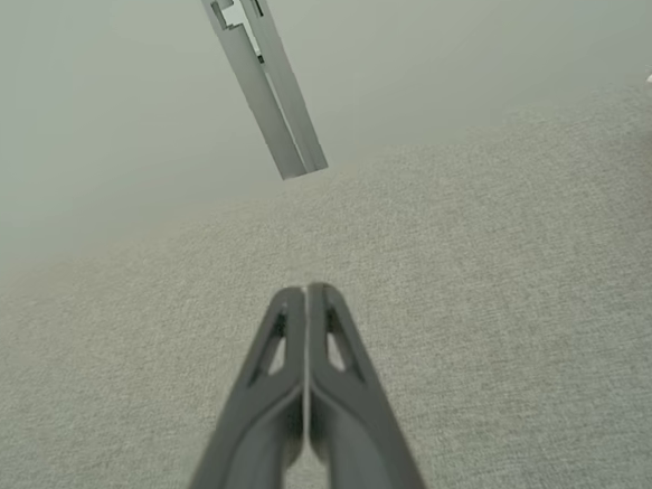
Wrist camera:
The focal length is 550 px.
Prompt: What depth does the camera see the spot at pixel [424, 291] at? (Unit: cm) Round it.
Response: 29

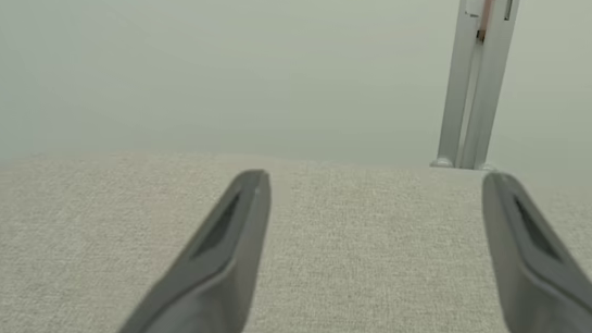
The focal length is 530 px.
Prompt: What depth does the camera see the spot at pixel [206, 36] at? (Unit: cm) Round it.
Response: 79

